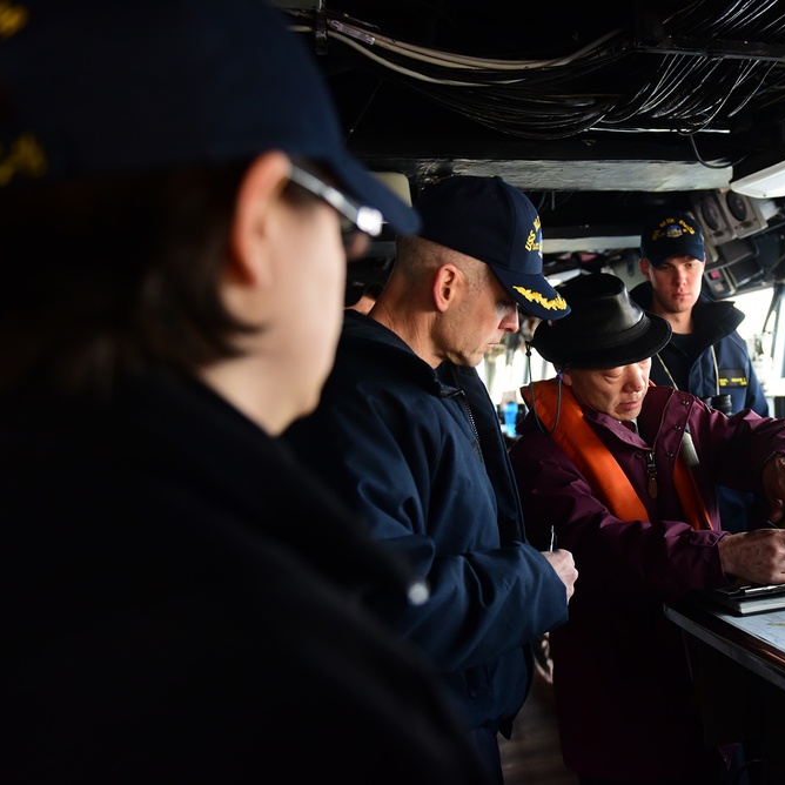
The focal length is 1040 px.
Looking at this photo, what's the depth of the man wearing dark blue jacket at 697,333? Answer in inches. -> 116.0 inches.
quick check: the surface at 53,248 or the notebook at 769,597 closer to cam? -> The surface at 53,248.
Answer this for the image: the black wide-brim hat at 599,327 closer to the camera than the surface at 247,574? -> No.
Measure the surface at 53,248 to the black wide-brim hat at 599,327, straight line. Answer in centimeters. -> 138.2 centimeters.
